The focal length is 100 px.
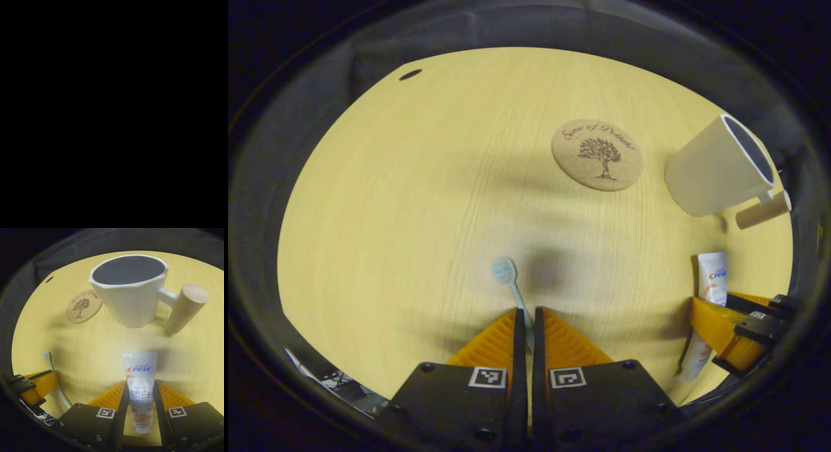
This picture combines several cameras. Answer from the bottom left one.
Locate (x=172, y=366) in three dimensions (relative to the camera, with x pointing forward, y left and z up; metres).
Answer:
(0.112, -0.080, -0.041)

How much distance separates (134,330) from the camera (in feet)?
0.452

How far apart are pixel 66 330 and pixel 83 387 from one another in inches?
4.52

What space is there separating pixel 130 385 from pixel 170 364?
64 millimetres

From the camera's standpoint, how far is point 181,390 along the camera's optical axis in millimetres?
102

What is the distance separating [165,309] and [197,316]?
5.9cm

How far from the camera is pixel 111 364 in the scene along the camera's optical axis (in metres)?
0.137

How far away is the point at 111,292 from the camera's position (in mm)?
66

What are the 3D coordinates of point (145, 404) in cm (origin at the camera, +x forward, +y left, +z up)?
(9.7, -3.5, -9.4)

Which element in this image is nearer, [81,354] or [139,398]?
[139,398]

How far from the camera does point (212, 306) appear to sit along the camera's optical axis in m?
0.101

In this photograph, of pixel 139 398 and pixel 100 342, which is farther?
pixel 100 342

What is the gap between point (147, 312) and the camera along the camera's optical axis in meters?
0.097

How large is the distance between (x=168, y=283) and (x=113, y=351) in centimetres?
16.6

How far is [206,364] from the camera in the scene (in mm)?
95

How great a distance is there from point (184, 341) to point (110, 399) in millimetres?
129

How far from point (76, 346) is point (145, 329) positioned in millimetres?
113

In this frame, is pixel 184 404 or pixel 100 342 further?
pixel 100 342

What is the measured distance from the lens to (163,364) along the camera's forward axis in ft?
0.384

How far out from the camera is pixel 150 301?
0.078 meters

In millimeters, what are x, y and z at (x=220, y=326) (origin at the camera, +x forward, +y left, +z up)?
(93, -183, 30)
